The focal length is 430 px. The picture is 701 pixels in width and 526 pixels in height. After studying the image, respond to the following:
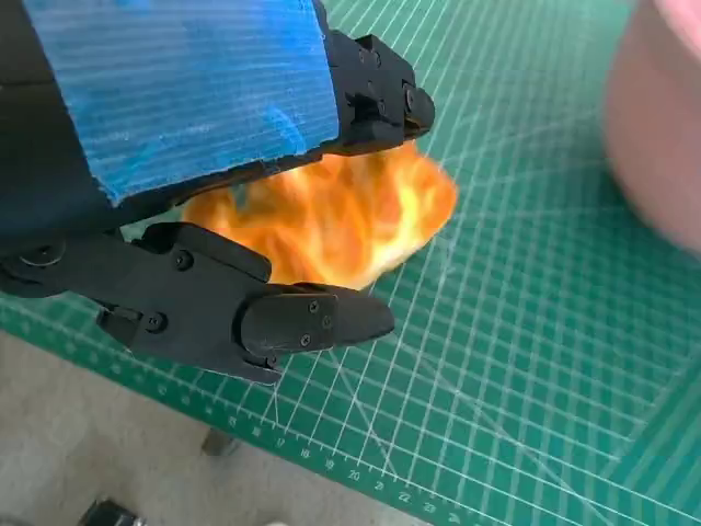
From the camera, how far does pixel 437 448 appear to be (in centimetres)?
16.2

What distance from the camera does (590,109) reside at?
11.20 inches

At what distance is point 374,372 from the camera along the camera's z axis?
173 millimetres

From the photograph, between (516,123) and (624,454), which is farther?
(516,123)

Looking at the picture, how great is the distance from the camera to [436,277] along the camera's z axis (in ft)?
0.654

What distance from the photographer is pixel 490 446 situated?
0.165 m

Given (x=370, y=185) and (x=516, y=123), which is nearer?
(x=370, y=185)

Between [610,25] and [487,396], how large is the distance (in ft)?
1.115

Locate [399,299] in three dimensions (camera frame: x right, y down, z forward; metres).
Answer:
(0.022, 0.015, 0.191)

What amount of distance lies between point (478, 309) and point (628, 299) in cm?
8.2

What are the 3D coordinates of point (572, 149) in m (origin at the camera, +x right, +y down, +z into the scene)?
(0.137, -0.071, 0.261)

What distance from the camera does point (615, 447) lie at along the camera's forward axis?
0.173 metres

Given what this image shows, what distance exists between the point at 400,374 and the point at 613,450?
0.092m

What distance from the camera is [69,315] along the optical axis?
6.52 inches

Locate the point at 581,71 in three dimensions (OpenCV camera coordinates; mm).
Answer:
(167, -139, 306)

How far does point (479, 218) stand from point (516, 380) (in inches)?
3.30

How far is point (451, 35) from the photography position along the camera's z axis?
303 mm

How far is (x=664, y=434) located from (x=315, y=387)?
148 mm

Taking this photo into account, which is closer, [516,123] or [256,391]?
[256,391]

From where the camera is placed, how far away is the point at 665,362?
0.645 feet

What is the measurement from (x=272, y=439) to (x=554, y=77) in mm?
296
